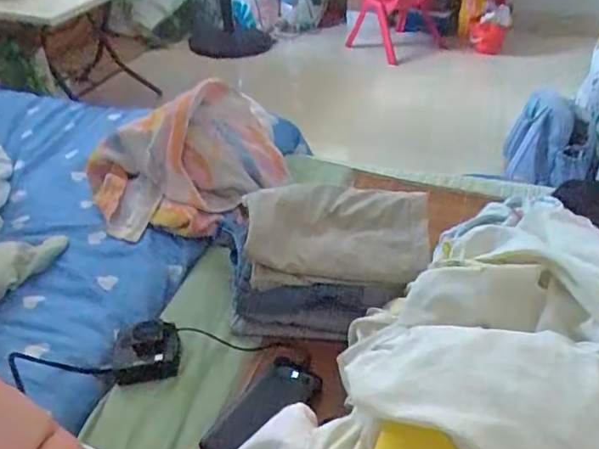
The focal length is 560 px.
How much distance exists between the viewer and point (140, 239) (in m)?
0.959

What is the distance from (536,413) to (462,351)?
73mm

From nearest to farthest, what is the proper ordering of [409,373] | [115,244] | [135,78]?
[409,373] < [115,244] < [135,78]

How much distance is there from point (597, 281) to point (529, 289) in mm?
64

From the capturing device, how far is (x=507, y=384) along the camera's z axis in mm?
394

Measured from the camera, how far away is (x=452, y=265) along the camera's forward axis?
1.956 feet

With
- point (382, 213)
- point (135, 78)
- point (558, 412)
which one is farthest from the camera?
point (135, 78)

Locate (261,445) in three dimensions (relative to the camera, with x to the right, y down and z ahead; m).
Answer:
(-0.038, 0.219, 0.557)

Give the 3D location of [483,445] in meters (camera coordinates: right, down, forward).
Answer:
(0.124, 0.149, 0.366)

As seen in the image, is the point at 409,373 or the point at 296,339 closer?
the point at 409,373

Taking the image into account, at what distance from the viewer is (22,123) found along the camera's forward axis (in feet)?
4.312

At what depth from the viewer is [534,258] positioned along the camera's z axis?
21.20 inches

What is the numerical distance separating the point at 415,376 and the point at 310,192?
18.77 inches

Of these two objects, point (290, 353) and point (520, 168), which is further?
point (520, 168)

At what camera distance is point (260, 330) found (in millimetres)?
815

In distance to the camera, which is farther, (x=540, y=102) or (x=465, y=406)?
(x=540, y=102)

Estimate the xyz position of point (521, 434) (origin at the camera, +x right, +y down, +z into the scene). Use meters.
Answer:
(0.151, 0.143, 0.369)

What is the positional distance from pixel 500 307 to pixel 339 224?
0.304 m

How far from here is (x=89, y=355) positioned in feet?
2.531

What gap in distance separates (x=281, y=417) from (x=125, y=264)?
440 millimetres

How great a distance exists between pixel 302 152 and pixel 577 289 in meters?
0.790

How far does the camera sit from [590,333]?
492mm

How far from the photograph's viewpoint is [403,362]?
439mm
